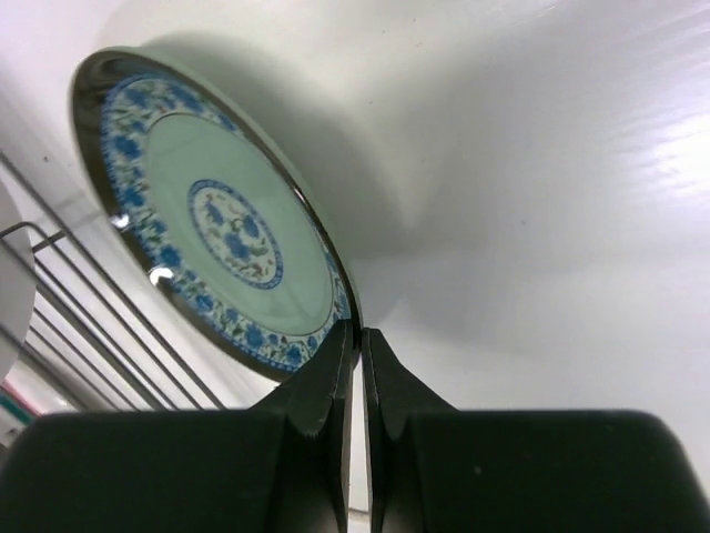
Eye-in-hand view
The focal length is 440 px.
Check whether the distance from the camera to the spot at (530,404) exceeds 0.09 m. yes
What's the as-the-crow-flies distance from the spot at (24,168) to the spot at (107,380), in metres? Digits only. 0.205
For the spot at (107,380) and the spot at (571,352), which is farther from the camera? spot at (107,380)
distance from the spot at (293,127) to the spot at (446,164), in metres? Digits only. 0.055
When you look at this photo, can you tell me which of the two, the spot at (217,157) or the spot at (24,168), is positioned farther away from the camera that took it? spot at (24,168)
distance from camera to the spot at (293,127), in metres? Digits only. 0.152
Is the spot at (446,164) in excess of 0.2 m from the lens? no
